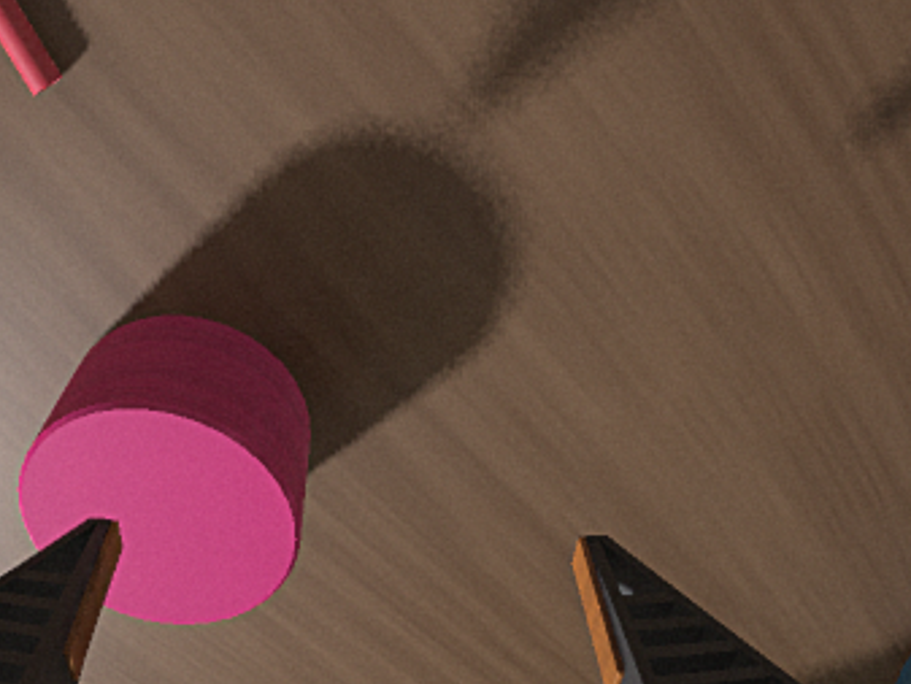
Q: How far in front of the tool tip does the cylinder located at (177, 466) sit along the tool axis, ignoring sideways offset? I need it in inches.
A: 0.6 inches along the approach axis.
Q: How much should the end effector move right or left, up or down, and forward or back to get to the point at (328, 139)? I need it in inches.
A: Approximately 0.2 inches to the left, 1.9 inches up and 2.0 inches forward.
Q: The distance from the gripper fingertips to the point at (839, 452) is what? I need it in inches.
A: Close to 5.1 inches.
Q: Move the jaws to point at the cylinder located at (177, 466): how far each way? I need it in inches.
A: I'd say 1.1 inches to the left and 0.1 inches up.
